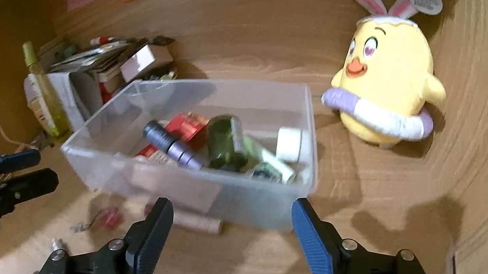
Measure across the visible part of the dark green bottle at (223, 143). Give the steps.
Actual size ≈ 3.7 cm
Edges: (208, 145), (243, 142)
Size in the image = √((243 - 208)² + (145 - 142)²) = 35 px
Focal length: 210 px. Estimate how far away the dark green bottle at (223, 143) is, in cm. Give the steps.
Depth = focal length · actual size / size in the image = 210 · 3.7 / 35 = 22.2 cm
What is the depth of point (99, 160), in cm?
17.9
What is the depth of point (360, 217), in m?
0.181
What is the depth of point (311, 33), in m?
0.298
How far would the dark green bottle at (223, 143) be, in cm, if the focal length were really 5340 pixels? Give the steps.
Depth = focal length · actual size / size in the image = 5340 · 3.7 / 35 = 564.5 cm
